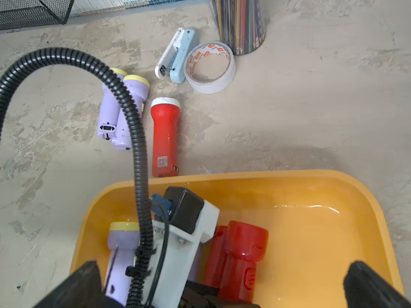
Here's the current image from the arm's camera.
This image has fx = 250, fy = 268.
I need to line up with the white-headed torch at pixel (165, 136). How far sideways (centimeters)?
Answer:
10 centimetres to the left
how far is the white-headed torch at pixel (165, 136) in front of gripper along the direction its pointing
[centimeters]
Answer:
About 29 centimetres
